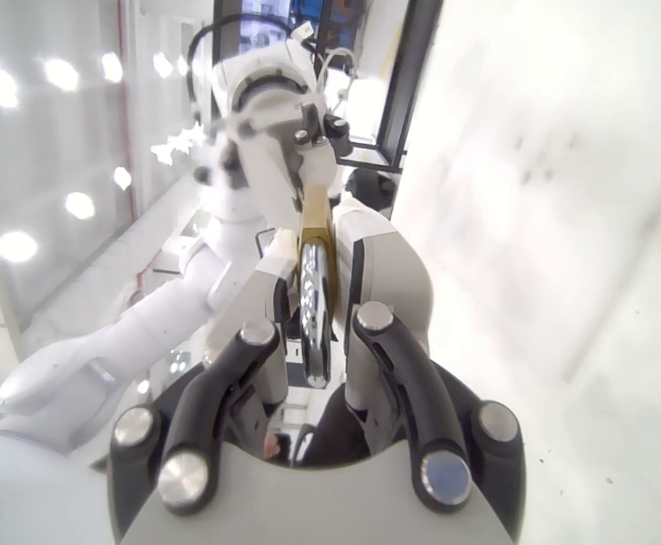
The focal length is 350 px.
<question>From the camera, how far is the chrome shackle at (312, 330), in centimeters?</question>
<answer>10.1</answer>
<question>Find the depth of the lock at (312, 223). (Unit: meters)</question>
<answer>0.112</answer>
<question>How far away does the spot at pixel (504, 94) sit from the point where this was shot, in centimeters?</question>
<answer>30.3</answer>
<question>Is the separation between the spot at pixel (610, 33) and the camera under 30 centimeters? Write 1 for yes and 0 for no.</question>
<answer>1</answer>
